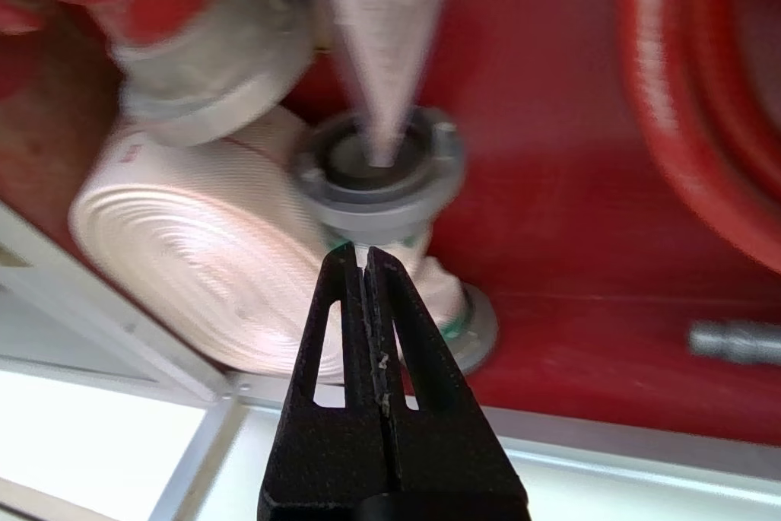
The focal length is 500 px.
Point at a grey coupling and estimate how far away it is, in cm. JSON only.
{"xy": [378, 183], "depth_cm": 30.3}
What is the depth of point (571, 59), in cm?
28.7
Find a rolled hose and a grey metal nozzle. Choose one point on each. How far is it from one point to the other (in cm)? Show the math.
Rolled hose: at (196, 259), depth ≈ 34.3 cm
Grey metal nozzle: at (743, 343), depth ≈ 35.2 cm
Gap in the image plane ≈ 39.7 cm
Depth gap = 35.2 − 34.3 = 0.9 cm
Straight-line distance = √(gap in the image plane² + depth gap²) = √(39.7² + 0.9²) = 39.7 cm
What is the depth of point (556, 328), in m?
0.485
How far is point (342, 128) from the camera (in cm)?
33.9
